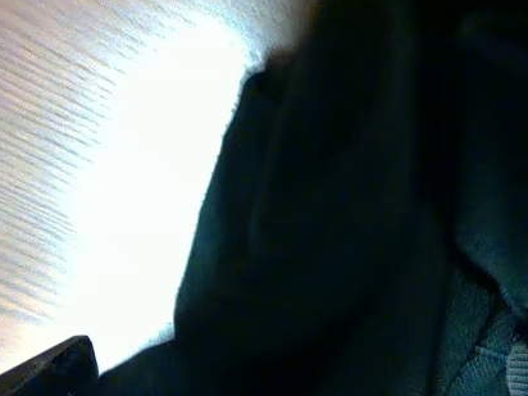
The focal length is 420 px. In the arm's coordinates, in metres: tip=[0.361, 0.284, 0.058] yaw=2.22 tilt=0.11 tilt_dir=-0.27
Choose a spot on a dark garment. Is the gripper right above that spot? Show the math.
Dark garment: pixel (449, 273)
Where the gripper would land: (313, 246)
Error right in the picture ≈ 0.047 m
Error up in the picture ≈ -0.009 m
Picture right, in the arm's axes = (cos(yaw), sin(yaw)) = (cos(2.22), sin(2.22)) = (-0.605, 0.797)
Picture up, in the arm's axes = (-sin(yaw), cos(yaw)) = (-0.797, -0.605)
Move = error right × picture right + error up × picture up = 0.047 × (-0.605, 0.797) + (-0.009) × (-0.797, -0.605) = (-0.021, 0.043) m
New position = tip + move = (0.361, 0.284) + (-0.021, 0.043) = (0.340, 0.327) m
Distance to move = √((-0.021)² + 0.043²) = 0.048 m
Lined up (within 0.02 m)? 0.048 ≥ 0.02, so no
